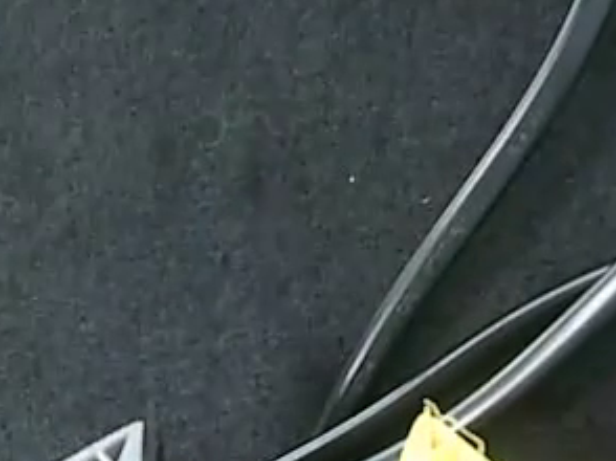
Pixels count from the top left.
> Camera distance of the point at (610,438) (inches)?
About 5.3 in
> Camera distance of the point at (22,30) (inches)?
About 6.7 in
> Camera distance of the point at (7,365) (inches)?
About 6.2 in
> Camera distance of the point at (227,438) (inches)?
About 5.8 in
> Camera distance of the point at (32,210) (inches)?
About 6.4 in
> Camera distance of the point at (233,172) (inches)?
About 6.1 in
